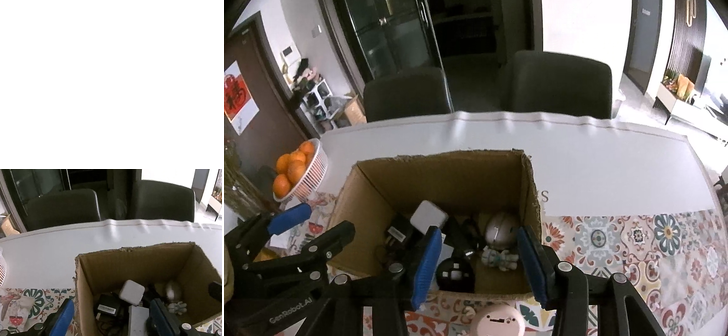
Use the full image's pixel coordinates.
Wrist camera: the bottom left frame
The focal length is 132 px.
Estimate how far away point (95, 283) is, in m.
0.281
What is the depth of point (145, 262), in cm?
24.8
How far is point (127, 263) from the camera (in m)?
0.241
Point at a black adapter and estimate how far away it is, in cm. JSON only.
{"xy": [107, 307], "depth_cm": 26.7}
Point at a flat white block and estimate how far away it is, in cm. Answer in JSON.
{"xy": [138, 322], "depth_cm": 24.6}
